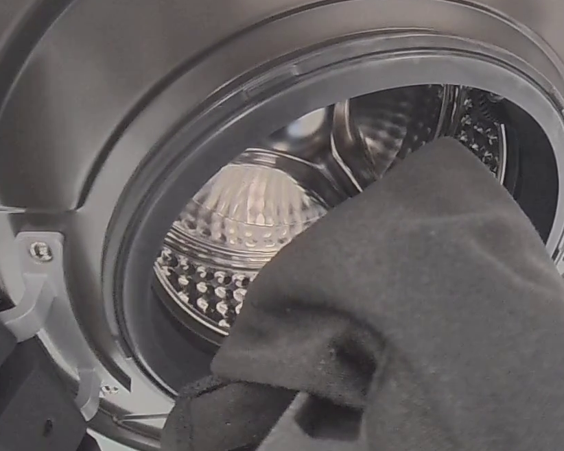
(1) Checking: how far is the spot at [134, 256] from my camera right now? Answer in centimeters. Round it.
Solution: 17
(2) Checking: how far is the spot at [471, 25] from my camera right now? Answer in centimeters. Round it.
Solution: 13
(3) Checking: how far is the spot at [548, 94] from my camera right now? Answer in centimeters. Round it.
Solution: 15
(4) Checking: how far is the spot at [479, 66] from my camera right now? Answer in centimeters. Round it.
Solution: 13
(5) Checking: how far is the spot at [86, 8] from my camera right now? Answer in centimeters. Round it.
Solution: 10
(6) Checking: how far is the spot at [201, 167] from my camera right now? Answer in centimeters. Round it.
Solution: 14
